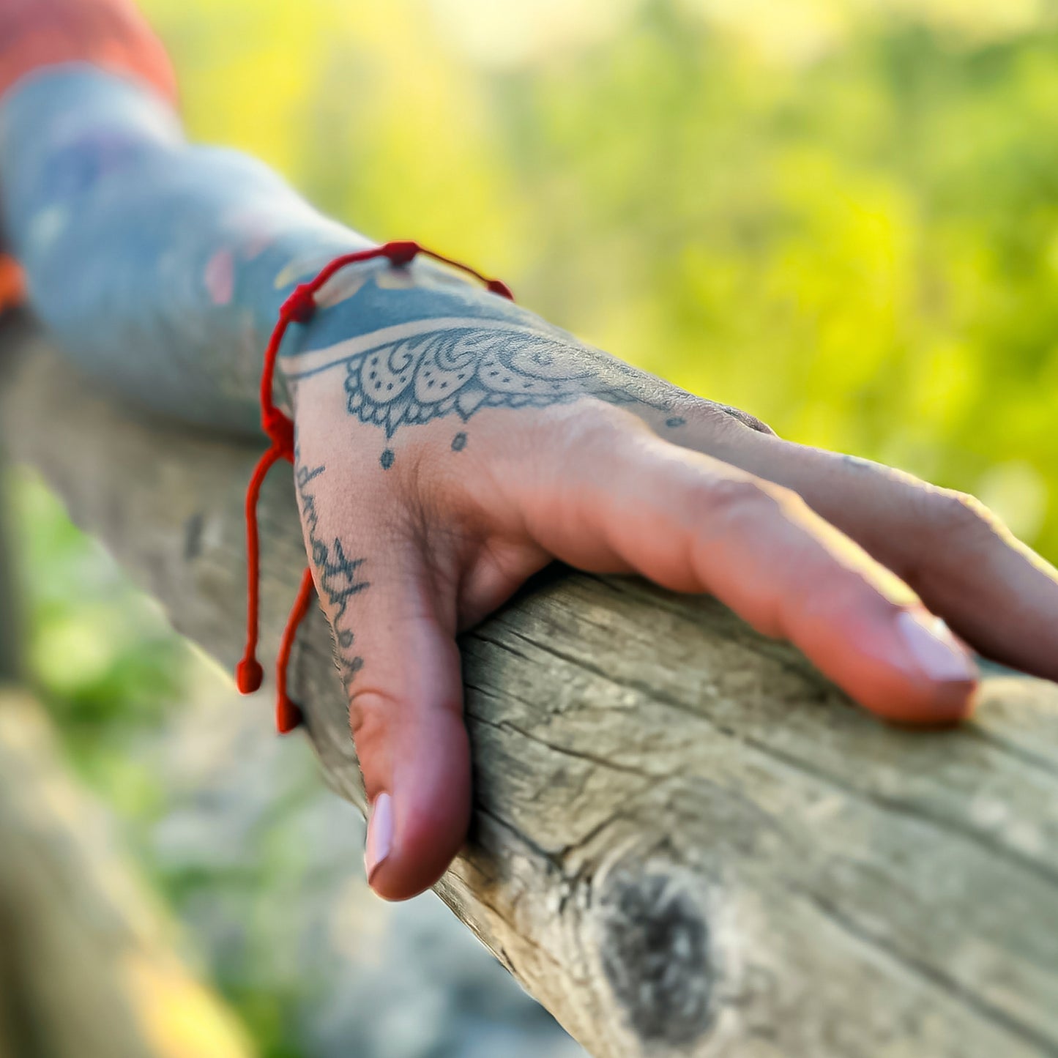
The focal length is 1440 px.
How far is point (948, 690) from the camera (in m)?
0.202
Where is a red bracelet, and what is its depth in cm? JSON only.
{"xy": [285, 452], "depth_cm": 30.2}
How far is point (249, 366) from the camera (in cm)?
32.5
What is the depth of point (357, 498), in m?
0.265
